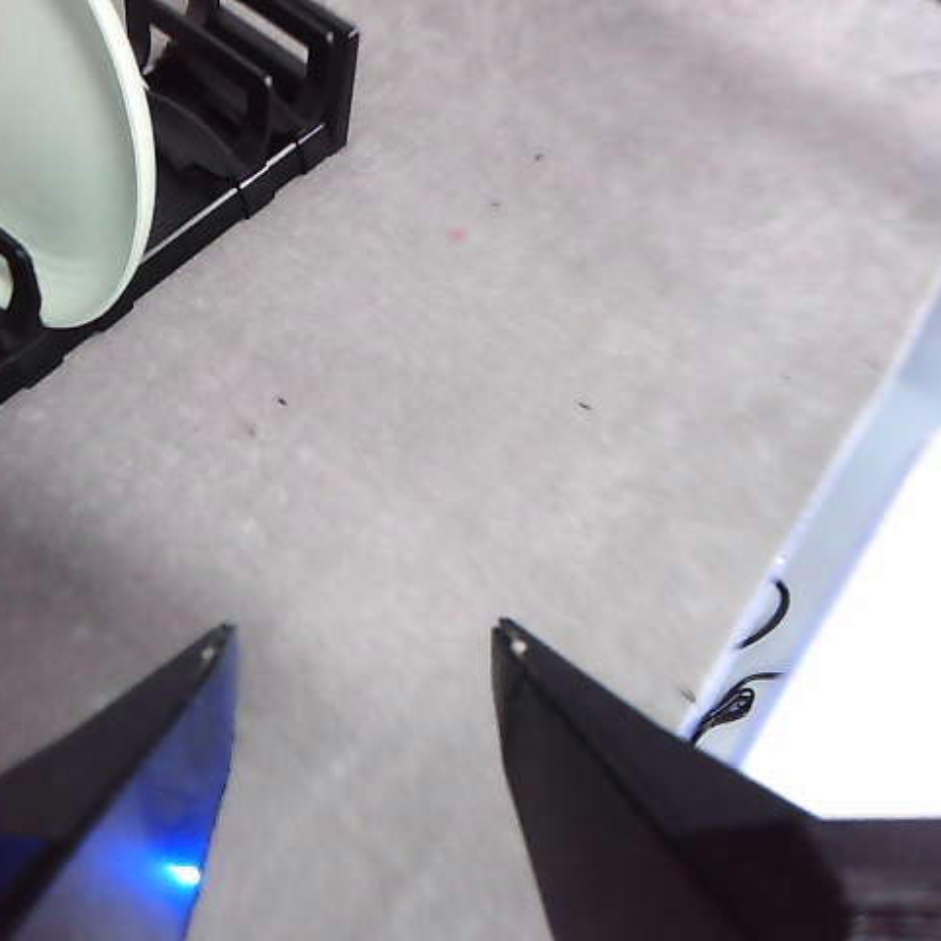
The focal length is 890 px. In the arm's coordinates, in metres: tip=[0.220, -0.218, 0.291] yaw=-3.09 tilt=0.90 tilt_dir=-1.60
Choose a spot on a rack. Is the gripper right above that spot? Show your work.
Rack: pixel (251, 136)
Going straight down, the gripper lands at: (309, 894)
Gap right in the image ≈ -0.043 m
Gap up in the image ≈ 0.378 m
Image right, in the arm's axes = (cos(yaw), sin(yaw)) = (cos(-3.09), sin(-3.09)) = (-0.999, -0.052)
Image up, in the arm's axes = (-sin(yaw), cos(yaw)) = (0.052, -0.999)
Move = gap right · image right + gap up · image up = -0.043 · (-0.999, -0.052) + 0.378 · (0.052, -0.999) = (0.063, -0.375) m
Goal = tip + move = (0.220, -0.218) + (0.063, -0.375) = (0.283, -0.593) m
Distance to move = √(0.063² + (-0.375)²) = 0.380 m
Lined up (within 0.02 m)? 0.380 ≥ 0.02, so no
